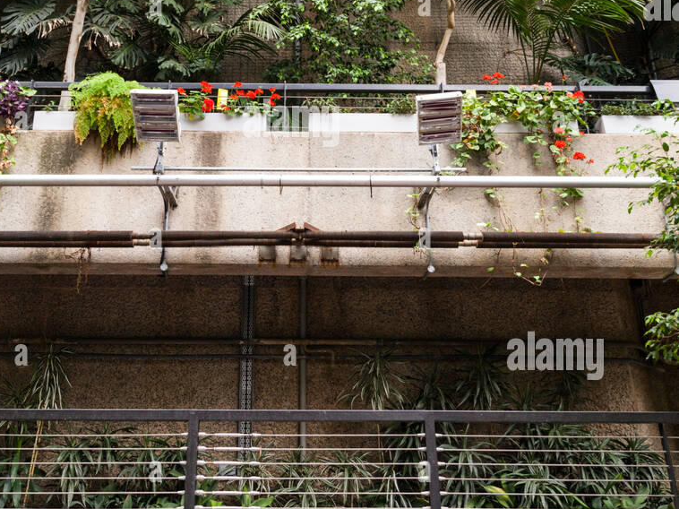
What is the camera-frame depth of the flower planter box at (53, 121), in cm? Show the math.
Opposite edges: (32, 120), (74, 120)
True span across the view ≈ 34.8 cm
Span in pixels = 74 - 32 = 42 px
Focal length ≈ 810 px
Distance = focal length * true span / span in pixels = 810 * 34.8 / 42 = 671.1 cm
